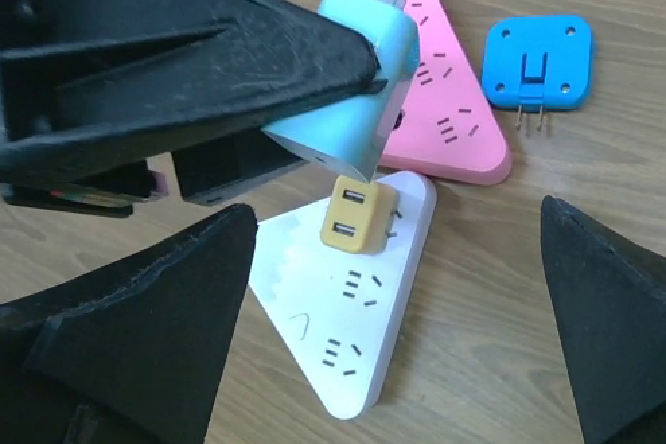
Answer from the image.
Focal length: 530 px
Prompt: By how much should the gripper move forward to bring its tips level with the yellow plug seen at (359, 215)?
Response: approx. 7 cm

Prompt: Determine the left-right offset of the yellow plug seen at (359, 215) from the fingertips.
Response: 2 cm left

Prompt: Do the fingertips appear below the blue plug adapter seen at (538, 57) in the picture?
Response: yes

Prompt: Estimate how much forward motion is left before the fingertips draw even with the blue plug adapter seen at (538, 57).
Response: approx. 17 cm

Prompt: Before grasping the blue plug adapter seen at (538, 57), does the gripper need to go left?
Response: no

